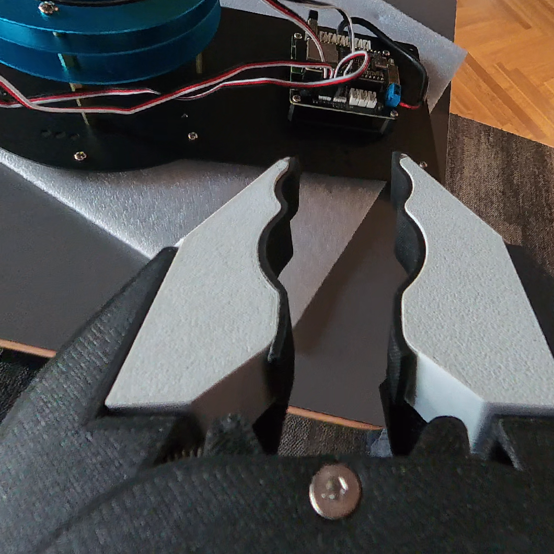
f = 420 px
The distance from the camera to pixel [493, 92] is 173.8cm.
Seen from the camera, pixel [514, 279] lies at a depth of 7.9cm.
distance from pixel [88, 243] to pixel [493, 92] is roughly 206.8cm
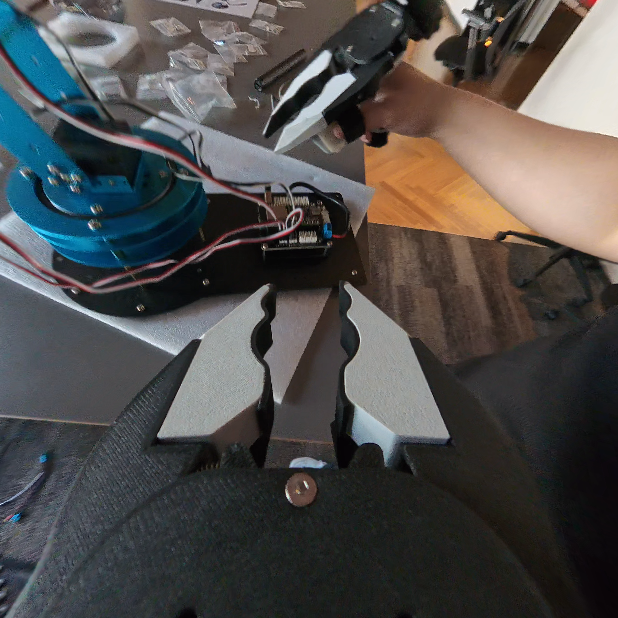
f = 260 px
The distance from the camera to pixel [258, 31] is 52.1cm.
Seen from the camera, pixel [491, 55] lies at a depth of 218.6cm.
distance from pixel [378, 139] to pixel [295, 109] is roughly 11.0cm
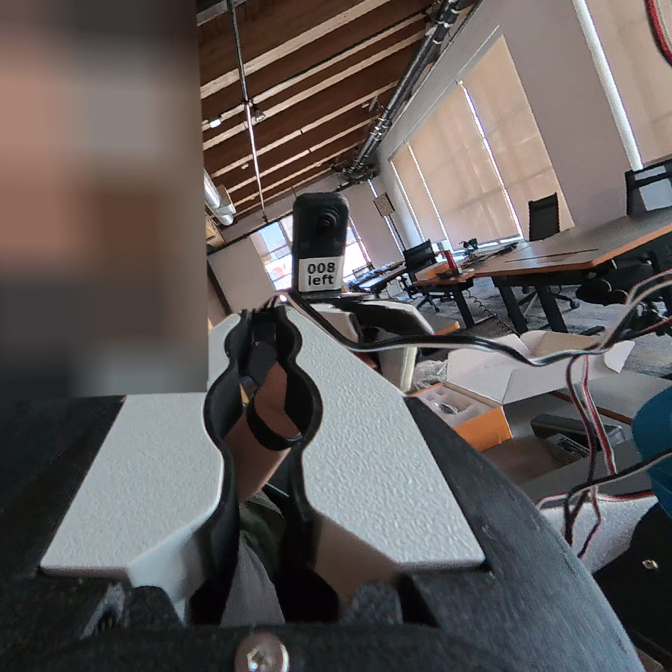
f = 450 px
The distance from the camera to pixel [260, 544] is 115.9cm.
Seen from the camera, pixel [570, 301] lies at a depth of 444.8cm.
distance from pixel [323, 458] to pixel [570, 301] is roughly 483.6cm
